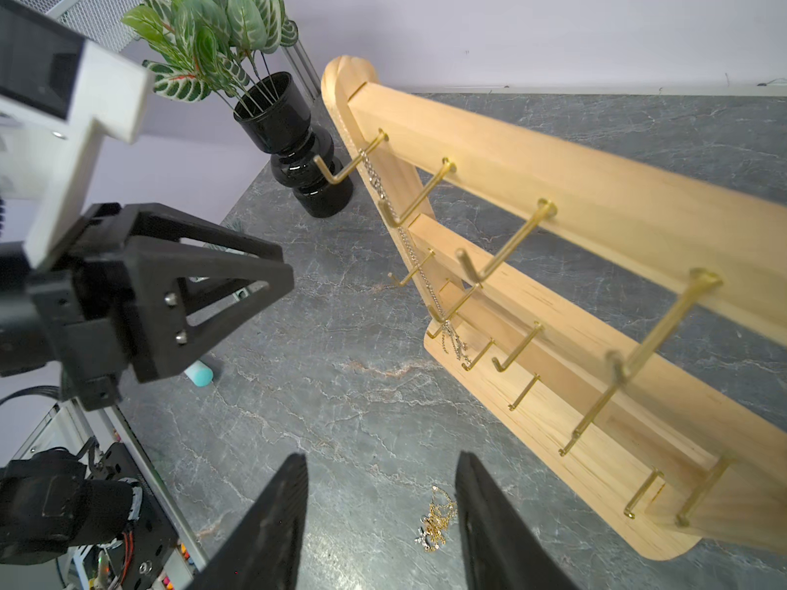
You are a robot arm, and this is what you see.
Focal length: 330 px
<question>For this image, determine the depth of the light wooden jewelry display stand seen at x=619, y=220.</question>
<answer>8.5 centimetres</answer>
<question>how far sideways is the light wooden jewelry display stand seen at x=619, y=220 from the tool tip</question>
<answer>right 6.1 centimetres</answer>
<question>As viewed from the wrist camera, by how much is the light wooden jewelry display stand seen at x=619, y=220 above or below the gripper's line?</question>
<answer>up 6.4 centimetres</answer>
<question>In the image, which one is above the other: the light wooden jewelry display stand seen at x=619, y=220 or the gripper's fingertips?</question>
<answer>the light wooden jewelry display stand seen at x=619, y=220</answer>
